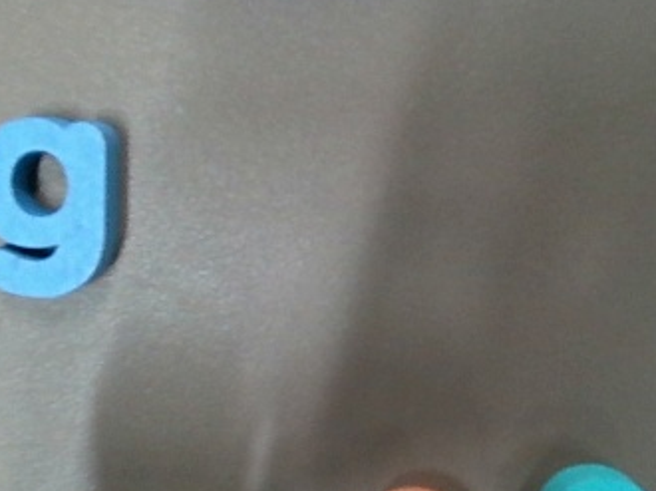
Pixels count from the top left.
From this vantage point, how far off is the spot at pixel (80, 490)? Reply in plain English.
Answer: The camera is separated from the spot at pixel (80, 490) by 0.159 m.
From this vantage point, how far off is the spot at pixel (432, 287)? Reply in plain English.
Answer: The camera is separated from the spot at pixel (432, 287) by 0.151 m.
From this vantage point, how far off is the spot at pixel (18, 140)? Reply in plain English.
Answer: The camera is separated from the spot at pixel (18, 140) by 0.145 m.
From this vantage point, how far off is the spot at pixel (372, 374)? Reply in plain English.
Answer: The camera is separated from the spot at pixel (372, 374) by 0.153 m.
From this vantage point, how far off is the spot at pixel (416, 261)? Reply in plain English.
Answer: The camera is separated from the spot at pixel (416, 261) by 0.151 m.
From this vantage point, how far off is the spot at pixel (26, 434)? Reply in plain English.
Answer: The camera is separated from the spot at pixel (26, 434) by 0.159 m.
